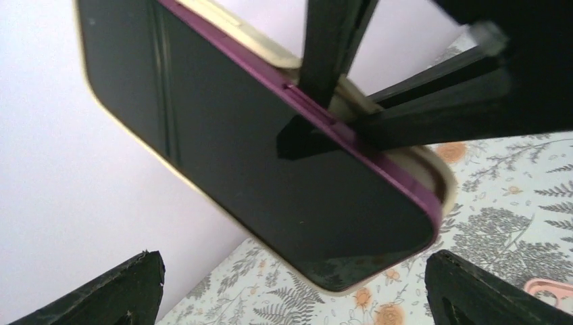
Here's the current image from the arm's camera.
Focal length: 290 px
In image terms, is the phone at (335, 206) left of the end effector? no
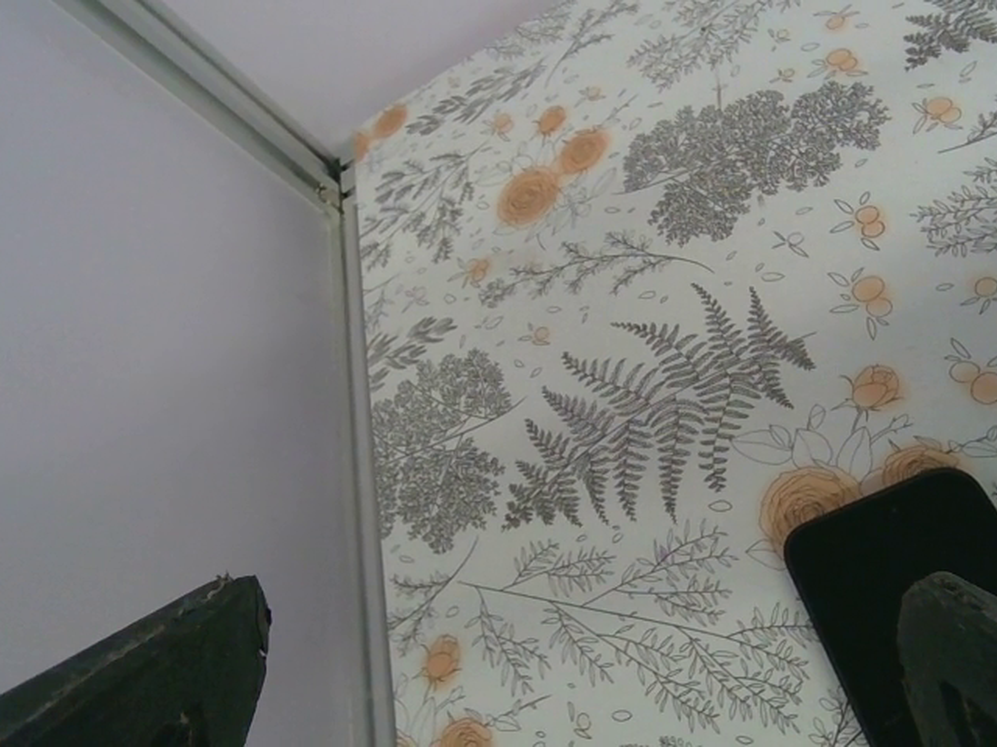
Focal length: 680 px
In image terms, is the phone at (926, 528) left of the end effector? no
